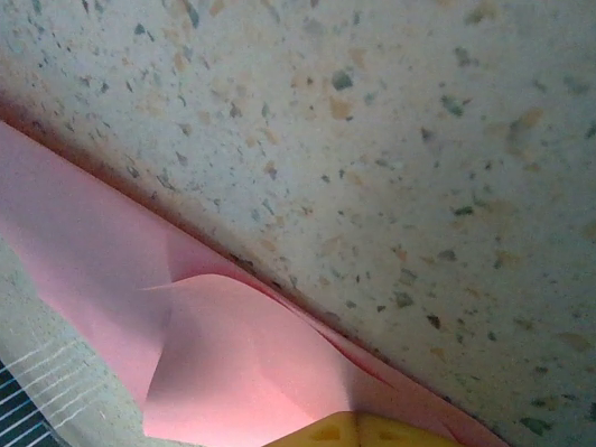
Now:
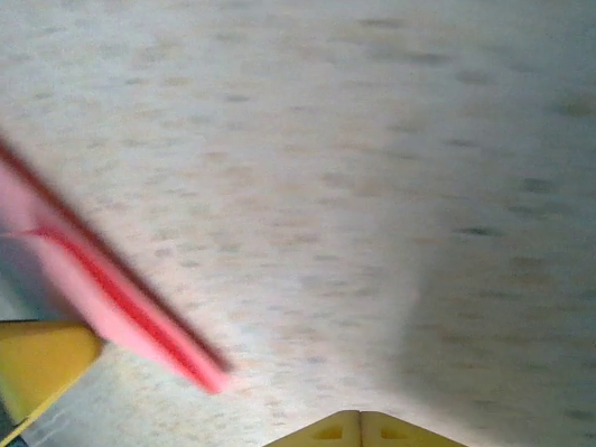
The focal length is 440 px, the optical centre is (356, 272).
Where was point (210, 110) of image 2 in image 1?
out of view
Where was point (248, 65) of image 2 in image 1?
out of view
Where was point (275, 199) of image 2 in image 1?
out of view
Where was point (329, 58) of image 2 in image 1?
out of view
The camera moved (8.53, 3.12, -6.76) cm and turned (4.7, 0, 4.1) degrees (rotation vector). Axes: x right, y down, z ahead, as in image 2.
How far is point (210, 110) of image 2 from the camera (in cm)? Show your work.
In image 1: out of view, so can't triangulate
Estimated depth: about 9.0 cm
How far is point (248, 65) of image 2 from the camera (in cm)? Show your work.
In image 1: out of view, so can't triangulate
Estimated depth: about 7.9 cm
